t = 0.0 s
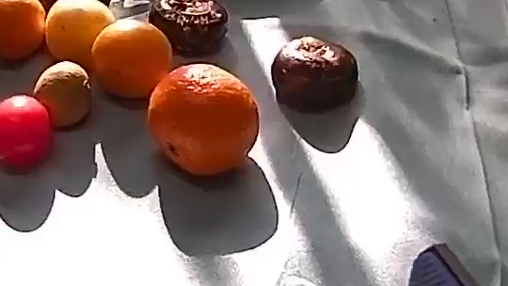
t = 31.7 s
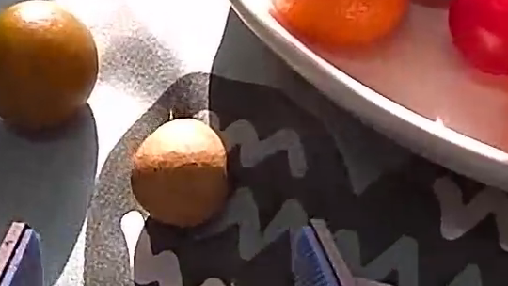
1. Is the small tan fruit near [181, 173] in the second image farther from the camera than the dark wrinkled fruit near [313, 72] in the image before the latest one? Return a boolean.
False
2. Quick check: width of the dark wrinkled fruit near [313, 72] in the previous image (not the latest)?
4.3 cm.
